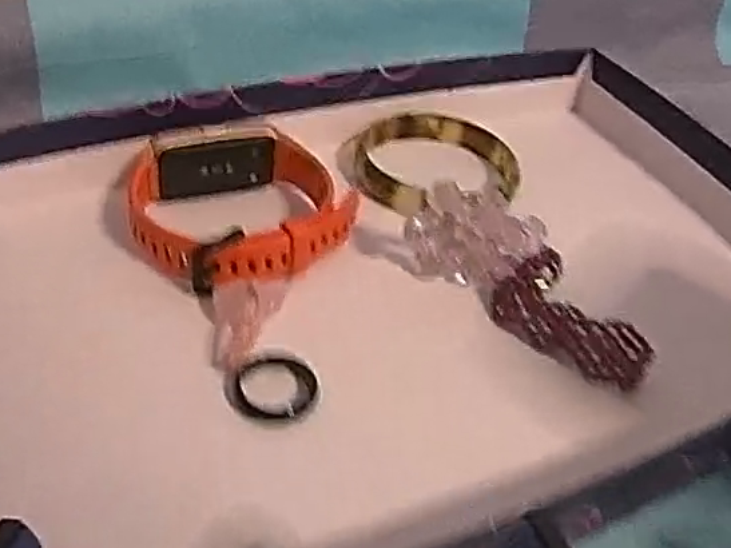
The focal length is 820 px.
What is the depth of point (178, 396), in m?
0.215
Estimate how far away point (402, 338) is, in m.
0.235
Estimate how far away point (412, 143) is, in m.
0.317
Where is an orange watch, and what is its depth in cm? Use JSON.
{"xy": [199, 163], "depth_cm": 27.2}
